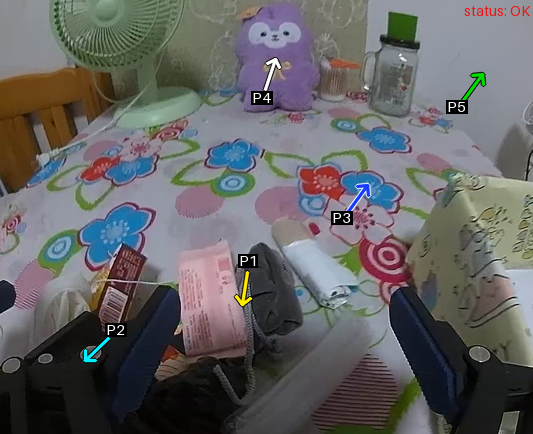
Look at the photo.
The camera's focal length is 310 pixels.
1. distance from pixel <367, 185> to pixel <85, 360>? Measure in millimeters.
About 317 millimetres
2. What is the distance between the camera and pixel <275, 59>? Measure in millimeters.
About 458 millimetres
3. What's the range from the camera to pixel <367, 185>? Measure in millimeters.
About 329 millimetres
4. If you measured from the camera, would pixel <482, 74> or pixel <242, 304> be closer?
Pixel <242, 304>
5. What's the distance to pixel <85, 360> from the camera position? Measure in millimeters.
About 66 millimetres
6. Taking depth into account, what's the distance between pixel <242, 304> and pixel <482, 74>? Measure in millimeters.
About 736 millimetres
